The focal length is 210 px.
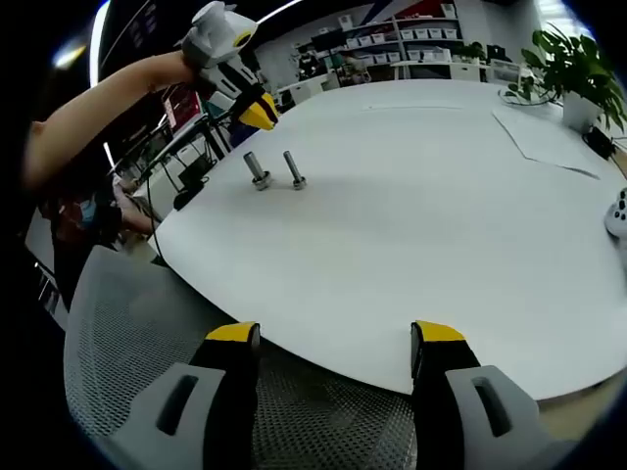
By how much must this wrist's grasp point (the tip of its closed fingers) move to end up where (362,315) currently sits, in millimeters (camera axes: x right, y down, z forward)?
(18, 7, 21)

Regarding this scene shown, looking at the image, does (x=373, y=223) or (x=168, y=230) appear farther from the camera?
(x=168, y=230)

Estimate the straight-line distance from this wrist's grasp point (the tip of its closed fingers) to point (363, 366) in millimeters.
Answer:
40

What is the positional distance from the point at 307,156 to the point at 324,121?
0.701 ft

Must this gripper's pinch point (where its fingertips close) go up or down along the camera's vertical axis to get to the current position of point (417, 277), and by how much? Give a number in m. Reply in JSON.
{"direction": "up", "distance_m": 0.021}

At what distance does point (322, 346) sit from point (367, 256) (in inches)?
3.48

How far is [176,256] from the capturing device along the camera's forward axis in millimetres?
312

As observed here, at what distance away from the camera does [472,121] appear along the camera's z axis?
30.1 centimetres

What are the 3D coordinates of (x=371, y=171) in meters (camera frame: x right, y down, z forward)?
(0.065, -0.088, 0.274)

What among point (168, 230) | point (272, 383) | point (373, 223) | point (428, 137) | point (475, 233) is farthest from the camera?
point (168, 230)

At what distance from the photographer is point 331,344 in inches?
5.53

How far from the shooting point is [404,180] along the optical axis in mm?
239

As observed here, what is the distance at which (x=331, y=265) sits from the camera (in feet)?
0.626

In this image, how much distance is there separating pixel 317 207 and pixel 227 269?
13.9 centimetres

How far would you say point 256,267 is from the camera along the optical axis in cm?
22.2

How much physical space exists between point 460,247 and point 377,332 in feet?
0.340

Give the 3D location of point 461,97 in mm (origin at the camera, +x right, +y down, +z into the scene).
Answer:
(427, -431, 431)

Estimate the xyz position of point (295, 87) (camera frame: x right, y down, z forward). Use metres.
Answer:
(-0.485, -2.386, 2.699)

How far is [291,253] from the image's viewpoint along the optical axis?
21.9 centimetres

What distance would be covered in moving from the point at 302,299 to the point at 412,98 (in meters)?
0.638

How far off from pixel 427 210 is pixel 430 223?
20 millimetres

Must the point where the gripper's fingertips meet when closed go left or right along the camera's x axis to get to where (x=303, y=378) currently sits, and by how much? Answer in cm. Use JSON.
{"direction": "left", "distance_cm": 2.8}

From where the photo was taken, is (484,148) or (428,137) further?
(428,137)

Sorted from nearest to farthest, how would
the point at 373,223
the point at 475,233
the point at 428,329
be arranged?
1. the point at 428,329
2. the point at 475,233
3. the point at 373,223

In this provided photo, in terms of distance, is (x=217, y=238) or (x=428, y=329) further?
(x=217, y=238)

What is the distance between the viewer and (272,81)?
4.143 m

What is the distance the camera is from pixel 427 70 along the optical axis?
267.8cm
